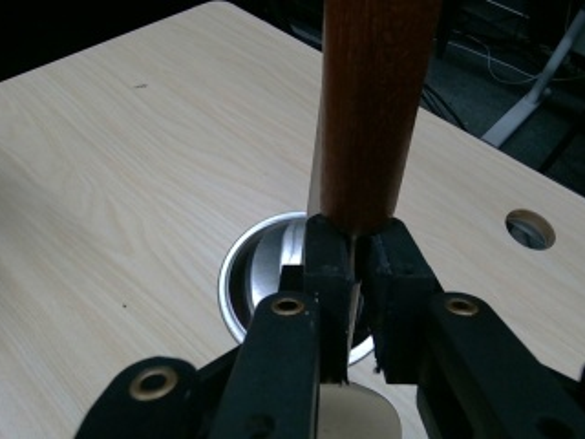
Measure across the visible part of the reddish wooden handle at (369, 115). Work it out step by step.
True size ≈ 1.9 cm
Edges: (320, 113), (413, 118)
Apparent size = √((413 − 320)² + (118 − 113)²) = 93 px
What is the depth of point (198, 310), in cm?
31.2
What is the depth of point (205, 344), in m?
0.296
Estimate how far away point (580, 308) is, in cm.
34.4
